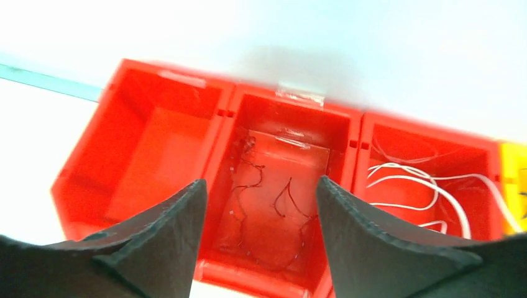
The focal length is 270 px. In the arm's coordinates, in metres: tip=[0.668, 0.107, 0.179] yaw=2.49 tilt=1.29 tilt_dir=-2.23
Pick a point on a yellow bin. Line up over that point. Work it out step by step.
Yellow bin: at (513, 150)
Where the gripper would land: (261, 219)
Error right in the picture ≈ 0.218 m
Error up in the picture ≈ 0.043 m
Picture right, in the arm's axes = (cos(yaw), sin(yaw)) = (cos(2.49), sin(2.49)) = (-0.795, 0.606)
Picture up, in the arm's axes = (-sin(yaw), cos(yaw)) = (-0.606, -0.795)
Move = error right × picture right + error up × picture up = 0.218 × (-0.795, 0.606) + 0.043 × (-0.606, -0.795) = (-0.199, 0.098) m
New position = tip + move = (0.668, 0.107) + (-0.199, 0.098) = (0.469, 0.205) m
Length of the move = √((-0.199)² + 0.098²) = 0.222 m
Lined up before the move (within 0.02 m)? 0.222 ≥ 0.02, so no
